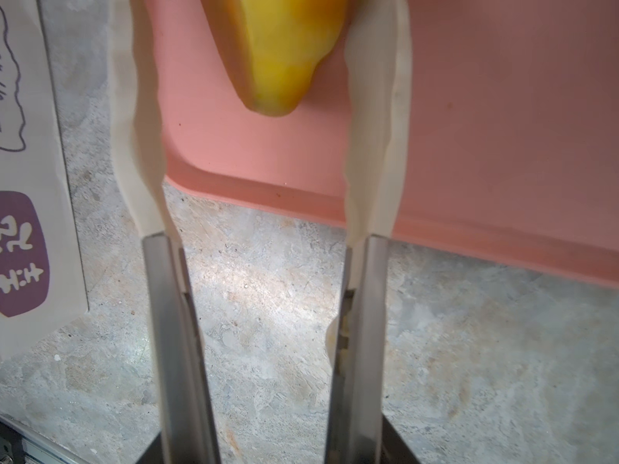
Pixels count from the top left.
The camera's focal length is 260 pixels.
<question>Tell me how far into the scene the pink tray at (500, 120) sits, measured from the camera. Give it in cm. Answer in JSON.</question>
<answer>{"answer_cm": 12}</answer>
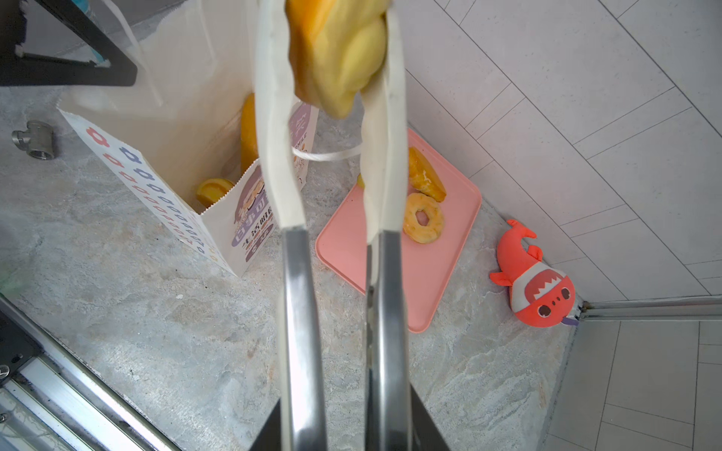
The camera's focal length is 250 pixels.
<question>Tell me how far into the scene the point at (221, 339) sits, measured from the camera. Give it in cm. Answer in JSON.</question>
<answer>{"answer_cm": 39}</answer>
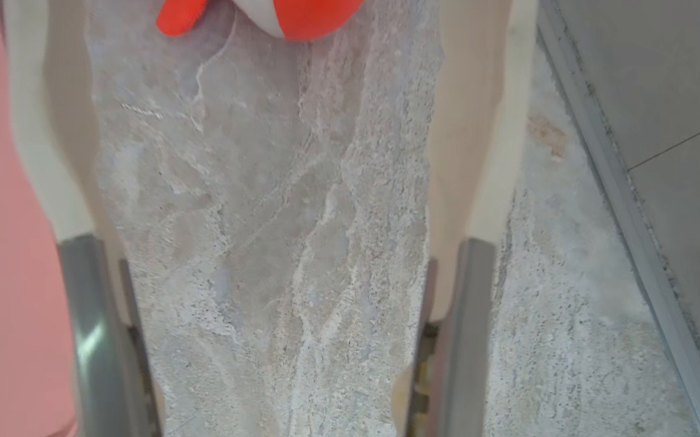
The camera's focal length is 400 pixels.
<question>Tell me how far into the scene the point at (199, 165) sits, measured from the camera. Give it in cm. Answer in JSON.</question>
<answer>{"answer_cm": 25}</answer>
